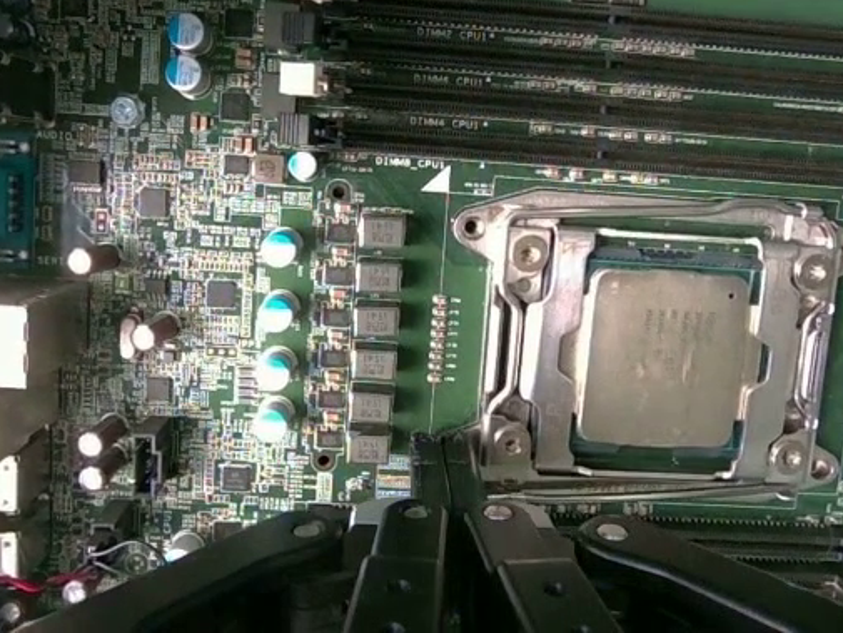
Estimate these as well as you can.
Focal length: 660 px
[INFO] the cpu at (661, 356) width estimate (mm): 42
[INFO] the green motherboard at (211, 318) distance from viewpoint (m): 0.163
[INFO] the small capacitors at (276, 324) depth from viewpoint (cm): 15.6
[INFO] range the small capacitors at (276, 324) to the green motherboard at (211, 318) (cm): 1.9
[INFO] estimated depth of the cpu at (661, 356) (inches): 6.3
